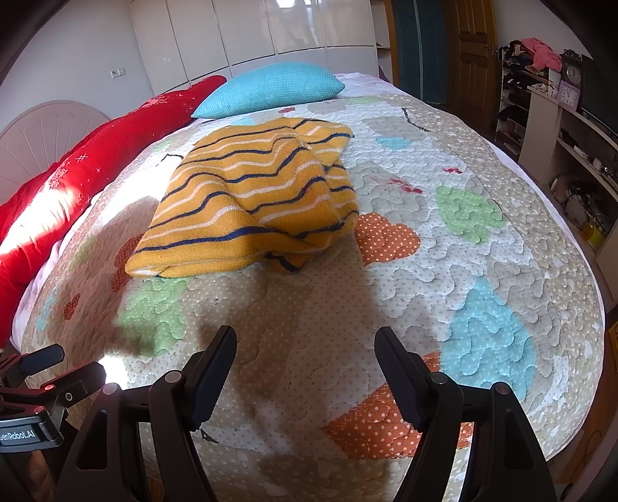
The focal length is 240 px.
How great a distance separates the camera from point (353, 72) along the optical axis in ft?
4.999

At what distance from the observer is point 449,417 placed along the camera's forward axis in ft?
0.165

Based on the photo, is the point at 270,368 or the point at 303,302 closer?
the point at 270,368

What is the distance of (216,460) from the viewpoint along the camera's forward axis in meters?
0.107

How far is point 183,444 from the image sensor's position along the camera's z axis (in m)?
0.043

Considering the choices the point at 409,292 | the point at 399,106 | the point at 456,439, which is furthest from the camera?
the point at 399,106

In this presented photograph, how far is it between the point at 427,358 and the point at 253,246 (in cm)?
13.8

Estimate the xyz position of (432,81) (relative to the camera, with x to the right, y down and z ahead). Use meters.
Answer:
(1.626, -2.352, 2.015)

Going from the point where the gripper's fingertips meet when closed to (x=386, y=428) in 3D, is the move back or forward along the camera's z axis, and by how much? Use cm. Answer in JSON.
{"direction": "back", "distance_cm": 2.4}

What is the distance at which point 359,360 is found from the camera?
0.437 ft

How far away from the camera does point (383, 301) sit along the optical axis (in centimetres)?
15.4

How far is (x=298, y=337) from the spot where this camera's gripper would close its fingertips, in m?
0.024

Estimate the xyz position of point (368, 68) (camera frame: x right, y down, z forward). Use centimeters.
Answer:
(54.9, -171.5, 148.1)

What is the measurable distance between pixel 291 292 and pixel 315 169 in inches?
3.60

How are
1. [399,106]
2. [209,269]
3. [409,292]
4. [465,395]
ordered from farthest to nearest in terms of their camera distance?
1. [399,106]
2. [209,269]
3. [409,292]
4. [465,395]

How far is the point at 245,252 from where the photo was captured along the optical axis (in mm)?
168

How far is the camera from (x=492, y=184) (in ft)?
0.703

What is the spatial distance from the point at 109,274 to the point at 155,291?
0.392 feet

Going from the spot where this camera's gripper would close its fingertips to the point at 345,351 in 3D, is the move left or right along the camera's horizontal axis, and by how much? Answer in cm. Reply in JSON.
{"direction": "right", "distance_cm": 2.4}

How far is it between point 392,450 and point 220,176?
0.863 feet

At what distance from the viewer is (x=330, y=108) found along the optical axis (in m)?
0.442

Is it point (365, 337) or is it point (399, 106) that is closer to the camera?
point (365, 337)

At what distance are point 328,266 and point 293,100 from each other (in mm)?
565

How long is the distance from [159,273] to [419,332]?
0.743 ft

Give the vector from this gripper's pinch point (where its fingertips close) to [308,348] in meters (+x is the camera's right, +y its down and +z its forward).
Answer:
(0.001, 0.016, 0.015)

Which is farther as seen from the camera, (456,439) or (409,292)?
(409,292)

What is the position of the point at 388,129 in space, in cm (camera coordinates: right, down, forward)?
(14.2, -23.2, 33.9)
